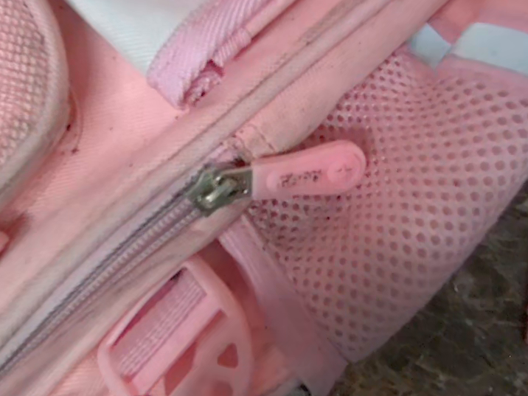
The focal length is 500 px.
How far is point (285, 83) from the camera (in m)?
0.12
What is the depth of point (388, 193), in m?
0.12
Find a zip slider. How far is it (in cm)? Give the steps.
Pixel: (323, 168)
Opposite edges: (189, 199), (366, 161)
Span in the image = sqrt((366 - 189)^2 + (199 - 161)^2) = 181 px
Physical span ≈ 4.1 cm
Depth = focal length * physical span / span in the image = 500 * 4.1 / 181 = 11.3 cm
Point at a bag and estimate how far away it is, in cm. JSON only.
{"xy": [9, 202], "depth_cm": 11.6}
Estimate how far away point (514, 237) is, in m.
0.17
